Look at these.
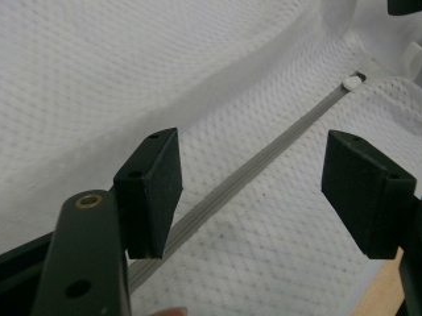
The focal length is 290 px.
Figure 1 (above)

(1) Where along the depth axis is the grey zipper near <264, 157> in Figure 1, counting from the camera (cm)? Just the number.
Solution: 18.3
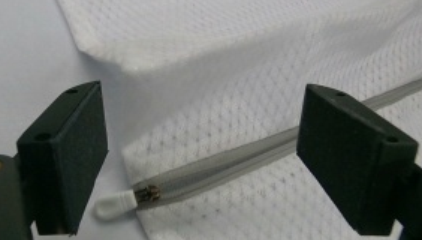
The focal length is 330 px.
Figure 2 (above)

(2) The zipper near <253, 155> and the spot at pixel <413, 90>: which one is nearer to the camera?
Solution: zipper near <253, 155>
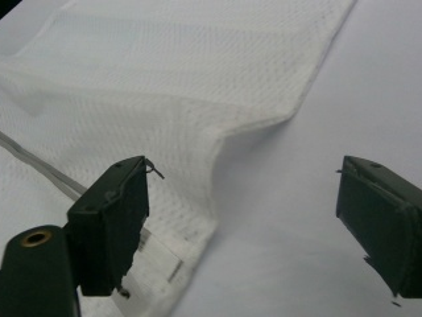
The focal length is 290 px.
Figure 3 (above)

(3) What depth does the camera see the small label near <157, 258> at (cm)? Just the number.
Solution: 17.0
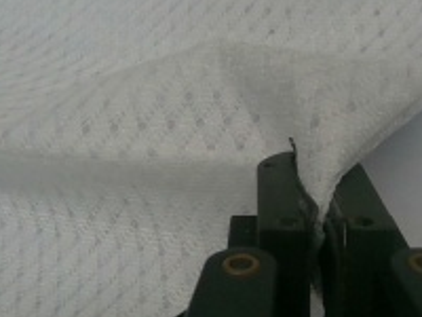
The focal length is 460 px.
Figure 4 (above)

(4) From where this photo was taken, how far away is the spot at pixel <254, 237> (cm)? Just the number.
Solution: 8.6
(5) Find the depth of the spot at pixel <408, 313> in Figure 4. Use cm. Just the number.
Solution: 6.0
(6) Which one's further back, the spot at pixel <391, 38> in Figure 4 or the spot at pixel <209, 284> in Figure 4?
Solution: spot at pixel <391, 38> in Figure 4
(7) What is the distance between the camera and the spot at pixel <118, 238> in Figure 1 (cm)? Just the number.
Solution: 6.2
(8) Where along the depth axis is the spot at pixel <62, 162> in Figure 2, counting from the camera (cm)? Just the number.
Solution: 7.2
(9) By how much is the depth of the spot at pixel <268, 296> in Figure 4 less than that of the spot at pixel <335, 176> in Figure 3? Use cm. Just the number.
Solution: 9.6
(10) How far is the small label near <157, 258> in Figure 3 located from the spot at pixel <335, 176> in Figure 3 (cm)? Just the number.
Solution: 11.3
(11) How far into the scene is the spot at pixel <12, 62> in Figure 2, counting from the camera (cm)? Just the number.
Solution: 16.2
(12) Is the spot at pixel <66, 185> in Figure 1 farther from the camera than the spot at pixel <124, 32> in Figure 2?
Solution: no
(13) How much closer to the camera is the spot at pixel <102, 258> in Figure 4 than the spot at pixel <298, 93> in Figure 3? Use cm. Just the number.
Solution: 5.8
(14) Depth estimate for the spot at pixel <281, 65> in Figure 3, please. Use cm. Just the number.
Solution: 21.2
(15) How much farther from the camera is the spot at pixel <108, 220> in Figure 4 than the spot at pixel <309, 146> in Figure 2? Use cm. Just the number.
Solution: 3.1
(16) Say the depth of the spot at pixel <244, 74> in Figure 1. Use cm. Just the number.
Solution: 20.2
